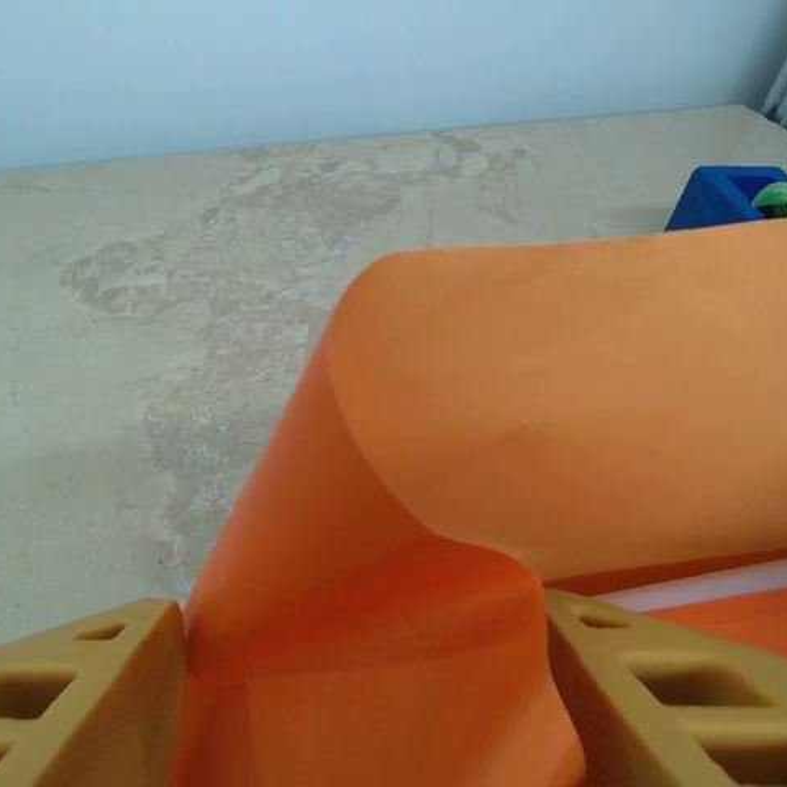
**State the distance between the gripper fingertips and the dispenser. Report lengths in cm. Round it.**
about 39 cm

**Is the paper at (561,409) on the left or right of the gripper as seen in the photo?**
right

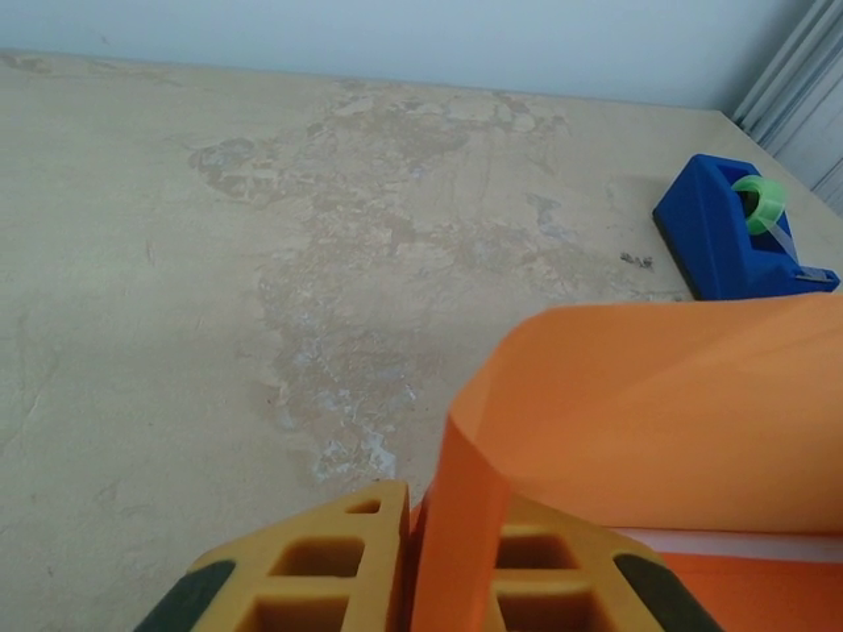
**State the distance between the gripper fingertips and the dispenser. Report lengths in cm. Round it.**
about 38 cm

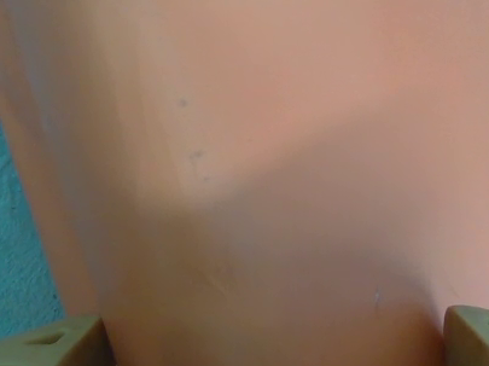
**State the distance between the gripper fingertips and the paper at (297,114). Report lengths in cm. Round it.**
about 4 cm

